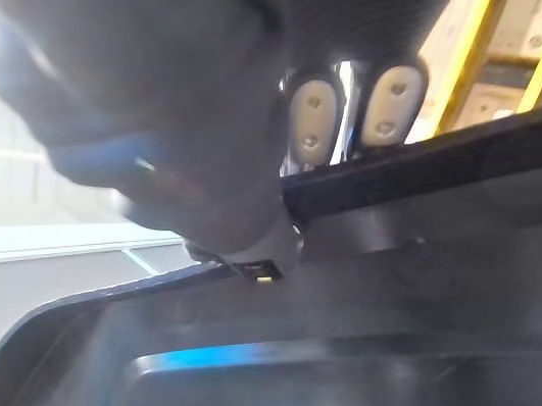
Tell me the distance from the viewpoint to the spot at pixel 165,208.

7 cm.

Can you estimate how far the spot at pixel 324,188 is from the spot at pixel 336,334?

7 cm.

Give me the difference in range between the spot at pixel 336,334 and the spot at pixel 324,188, the first being farther.

3 cm.

How far away from the viewer does the spot at pixel 354,62 sit?

8 cm.

quick q: the spot at pixel 509,232 farther from cam than the spot at pixel 111,393?

No.

From this vantage point, how far off is the spot at pixel 382,242?

11 cm.

How far do you reckon the spot at pixel 165,208 is from the spot at pixel 509,232?

11 cm.

